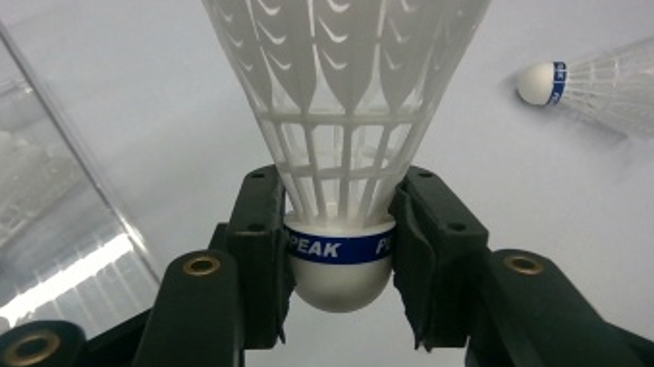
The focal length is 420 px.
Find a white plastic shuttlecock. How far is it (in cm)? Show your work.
Location: (626, 85)
Endpoints: (603, 54), (622, 133)
Apparent size = √((622 − 603)² + (133 − 54)²) = 81 px
Physical size ≈ 4.9 cm
Distance from the camera = focal length × physical size ÷ apparent size = 420 × 4.9 ÷ 81 = 25.4 cm
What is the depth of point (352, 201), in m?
0.09
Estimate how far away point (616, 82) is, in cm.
23.8
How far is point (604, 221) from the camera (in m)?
0.25
